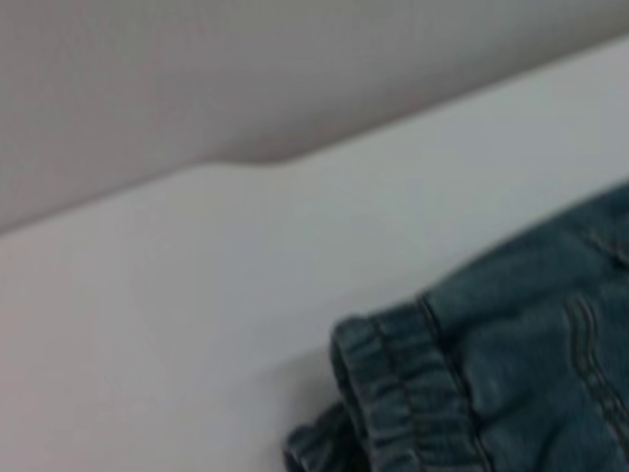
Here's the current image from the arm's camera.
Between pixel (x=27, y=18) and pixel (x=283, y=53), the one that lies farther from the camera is pixel (x=283, y=53).
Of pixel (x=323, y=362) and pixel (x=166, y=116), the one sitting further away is pixel (x=166, y=116).
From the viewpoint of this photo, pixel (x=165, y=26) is 33.8 cm away.
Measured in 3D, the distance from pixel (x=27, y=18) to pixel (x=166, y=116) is 9.2 cm.
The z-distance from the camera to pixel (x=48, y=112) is 35.4 cm.
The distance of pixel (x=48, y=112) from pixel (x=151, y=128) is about 5.6 cm.
